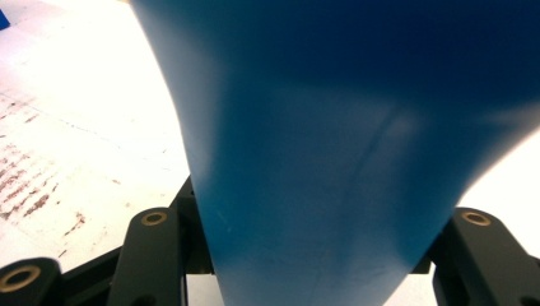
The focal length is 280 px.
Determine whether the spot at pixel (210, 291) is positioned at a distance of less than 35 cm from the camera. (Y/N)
Y
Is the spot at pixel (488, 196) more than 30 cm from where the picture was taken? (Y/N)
N
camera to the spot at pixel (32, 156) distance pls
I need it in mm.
205
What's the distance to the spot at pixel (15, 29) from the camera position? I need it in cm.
33
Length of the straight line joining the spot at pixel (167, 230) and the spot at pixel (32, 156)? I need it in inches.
8
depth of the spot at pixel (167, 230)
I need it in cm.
7
